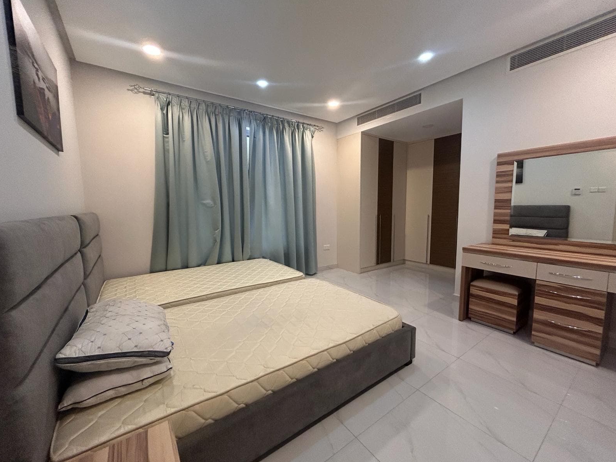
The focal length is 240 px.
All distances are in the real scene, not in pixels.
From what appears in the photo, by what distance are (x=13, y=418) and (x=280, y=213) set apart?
9.89 feet

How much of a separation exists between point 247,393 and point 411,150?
4625 millimetres

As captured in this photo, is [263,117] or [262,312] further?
[263,117]

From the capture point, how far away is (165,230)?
272 centimetres

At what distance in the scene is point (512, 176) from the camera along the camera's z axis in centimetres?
233

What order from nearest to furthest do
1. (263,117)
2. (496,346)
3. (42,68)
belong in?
(42,68)
(496,346)
(263,117)

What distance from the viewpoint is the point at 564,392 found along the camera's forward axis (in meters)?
1.46

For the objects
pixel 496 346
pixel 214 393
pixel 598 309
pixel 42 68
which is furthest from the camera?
pixel 496 346

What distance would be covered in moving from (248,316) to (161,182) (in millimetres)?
1988

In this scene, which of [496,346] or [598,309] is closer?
[598,309]

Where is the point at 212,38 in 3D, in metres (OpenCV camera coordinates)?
(-0.80, -1.59, 1.95)

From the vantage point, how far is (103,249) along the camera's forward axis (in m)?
2.51

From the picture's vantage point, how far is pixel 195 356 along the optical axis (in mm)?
1199

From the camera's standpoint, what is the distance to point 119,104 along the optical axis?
97.5 inches

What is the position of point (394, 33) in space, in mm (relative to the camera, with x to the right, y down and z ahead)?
(701, -1605, 1918)

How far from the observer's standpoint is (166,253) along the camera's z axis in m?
2.74

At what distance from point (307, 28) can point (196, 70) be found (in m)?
1.25

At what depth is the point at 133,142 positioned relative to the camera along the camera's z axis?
257 centimetres

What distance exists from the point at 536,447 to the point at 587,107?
2.52 meters

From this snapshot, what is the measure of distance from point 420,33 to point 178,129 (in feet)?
8.50

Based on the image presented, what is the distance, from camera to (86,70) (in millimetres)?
2321

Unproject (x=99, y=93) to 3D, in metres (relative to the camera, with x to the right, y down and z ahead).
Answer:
(-2.11, -1.39, 2.39)
